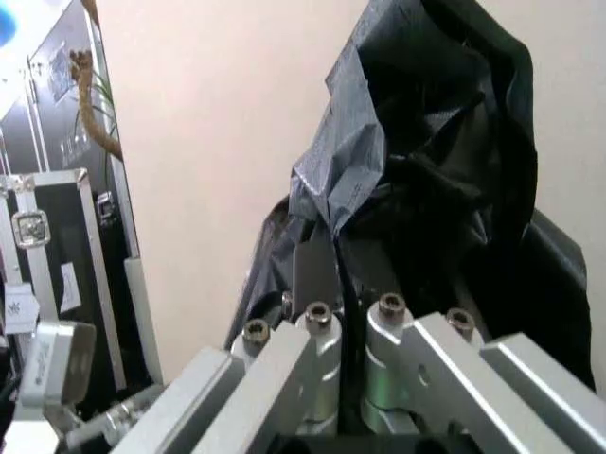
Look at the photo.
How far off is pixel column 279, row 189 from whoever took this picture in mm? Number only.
427

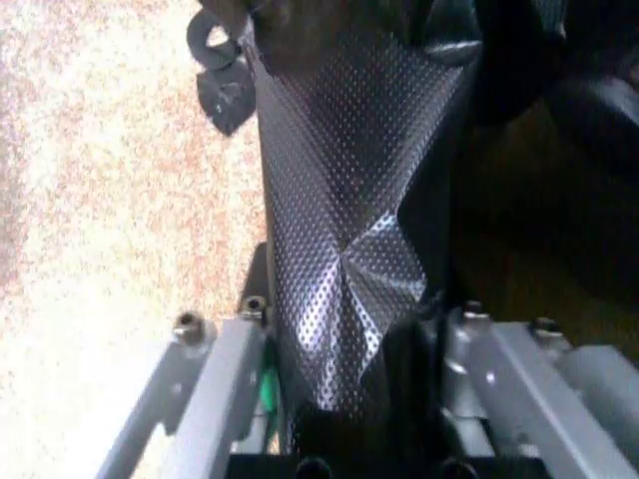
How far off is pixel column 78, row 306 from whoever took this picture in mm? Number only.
297

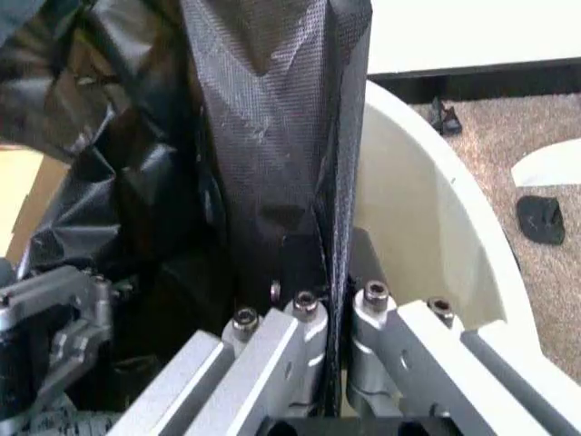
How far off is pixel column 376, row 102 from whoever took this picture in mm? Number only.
206

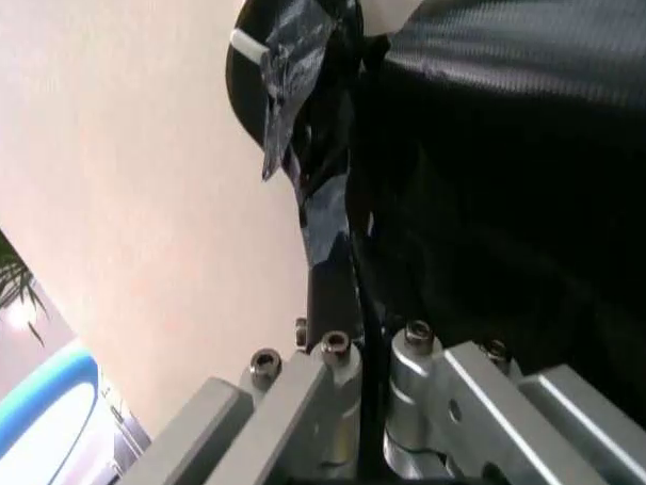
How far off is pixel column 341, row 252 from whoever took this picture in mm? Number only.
131

